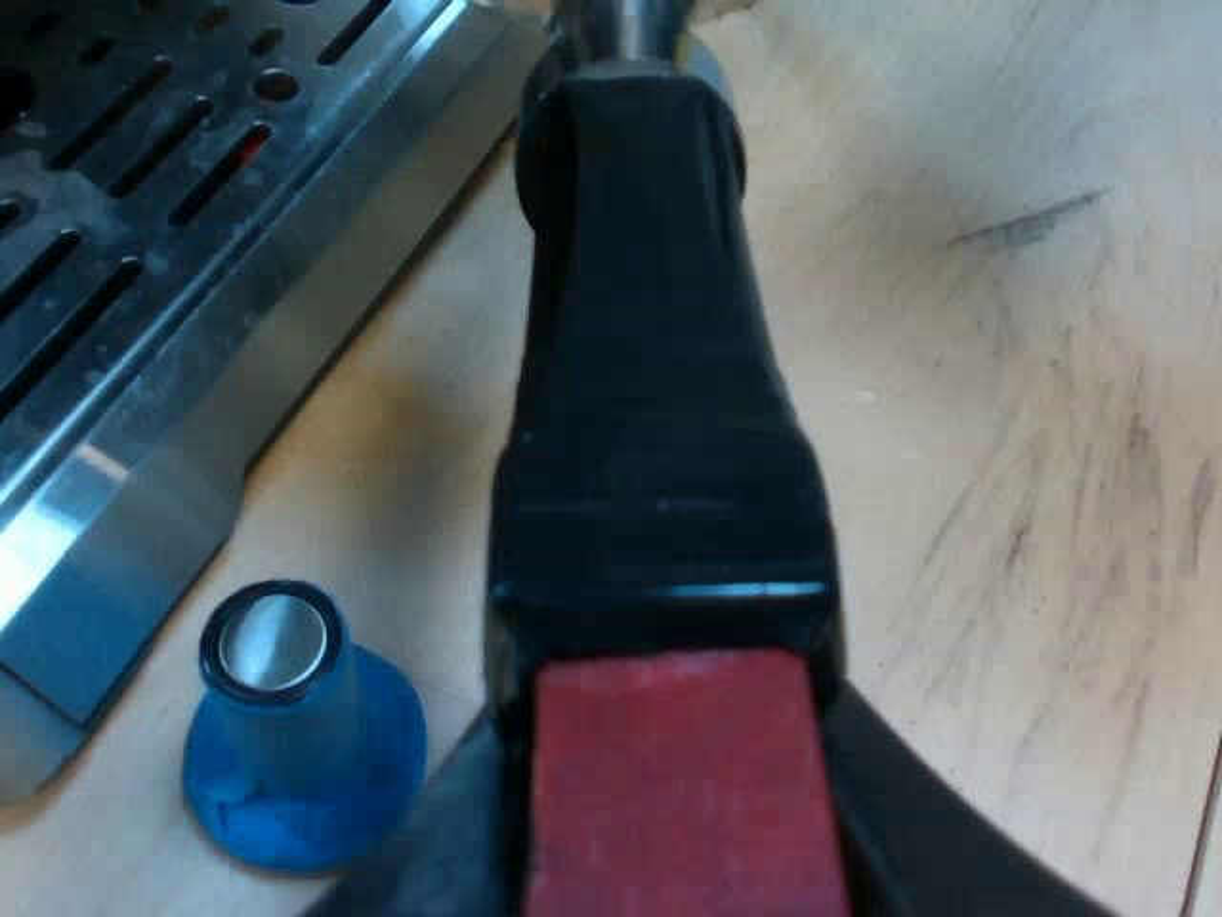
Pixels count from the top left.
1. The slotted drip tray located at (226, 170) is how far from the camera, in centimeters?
27.3 cm.
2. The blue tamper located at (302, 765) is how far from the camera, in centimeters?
22.2 cm.
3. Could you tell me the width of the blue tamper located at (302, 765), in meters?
0.049 m.
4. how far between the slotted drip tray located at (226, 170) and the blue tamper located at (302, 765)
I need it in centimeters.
14.1 cm.
